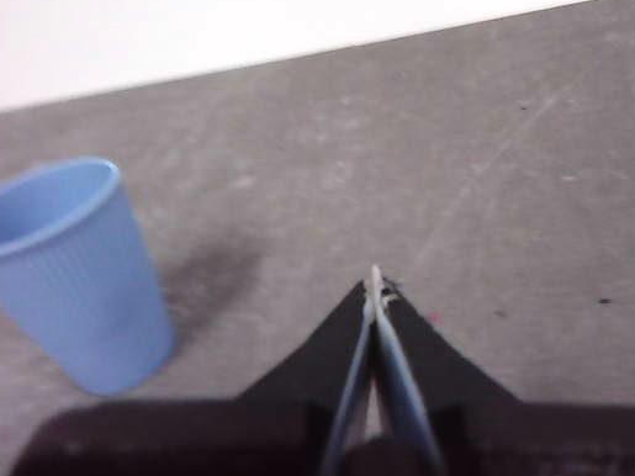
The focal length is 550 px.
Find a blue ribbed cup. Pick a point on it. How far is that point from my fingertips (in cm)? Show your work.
Where the fingertips would meet: pixel (374, 294), depth ~ 13.4 cm
Blue ribbed cup: pixel (59, 257), depth ~ 24.4 cm
Ahead = object depth - fingertip depth = 24.4 - 13.4 = 11.0 cm
Right of the fingertips ~ -13.7 cm
Down from the fingertips ~ 0.5 cm
Straight-line distance = sqrt(ahead**2 + right**2 + down**2) = sqrt(11.0**2 + (-13.7)**2 + 0.5**2) = 17.6 cm
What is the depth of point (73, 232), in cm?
24.4
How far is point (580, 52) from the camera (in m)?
0.56
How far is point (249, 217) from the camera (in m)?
0.42
